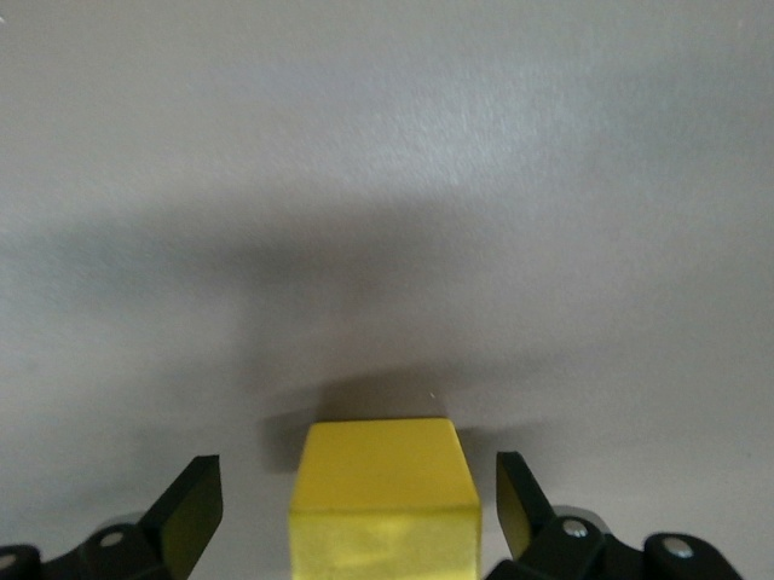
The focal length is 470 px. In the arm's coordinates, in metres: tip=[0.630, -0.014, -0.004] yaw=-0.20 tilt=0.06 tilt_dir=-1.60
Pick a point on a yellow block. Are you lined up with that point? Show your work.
Yellow block: pixel (385, 506)
Where the gripper would land: (359, 462)
Offset right in the image ≈ 0.009 m
Offset up in the image ≈ 0.012 m, after correcting for the viewing angle (in raw pixels, the point is below the landing spot)
Image right, in the arm's axes = (cos(yaw), sin(yaw)) = (cos(-0.20), sin(-0.20)) = (0.980, -0.199)
Image up, in the arm's axes = (-sin(yaw), cos(yaw)) = (0.199, 0.980)
Move = offset right · image right + offset up · image up = 0.009 · (0.980, -0.199) + 0.012 · (0.199, 0.980) = (0.011, 0.010) m
Goal = tip + move = (0.630, -0.014) + (0.011, 0.010) = (0.641, -0.004) m
Distance to move = √(0.011² + 0.010²) = 0.015 m
Lined up (within 0.02 m)? 0.015 < 0.02, so yes
